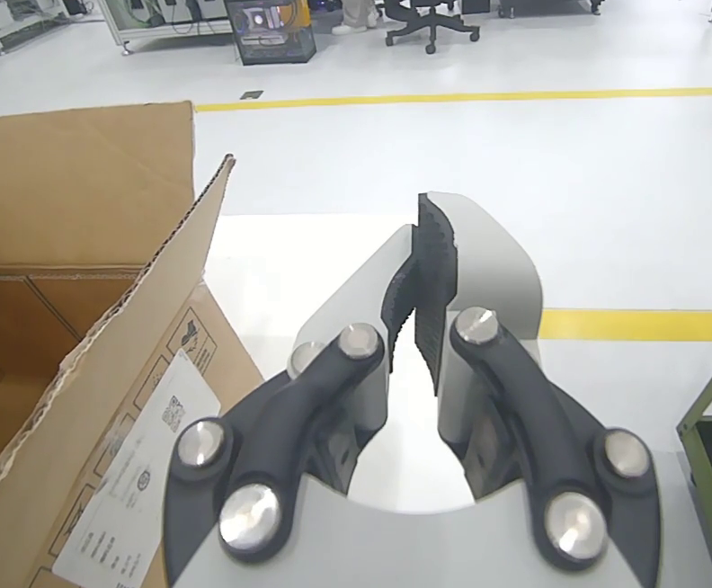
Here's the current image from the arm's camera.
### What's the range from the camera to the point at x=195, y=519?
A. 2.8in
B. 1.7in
A

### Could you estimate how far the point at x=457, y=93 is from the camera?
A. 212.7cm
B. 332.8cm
A

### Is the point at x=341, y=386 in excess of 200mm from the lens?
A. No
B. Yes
A

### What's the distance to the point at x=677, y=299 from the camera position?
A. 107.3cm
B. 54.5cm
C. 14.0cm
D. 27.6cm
A

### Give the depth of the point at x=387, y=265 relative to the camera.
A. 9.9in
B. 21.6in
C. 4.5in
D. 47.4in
C

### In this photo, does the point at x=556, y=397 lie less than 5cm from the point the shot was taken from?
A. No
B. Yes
A

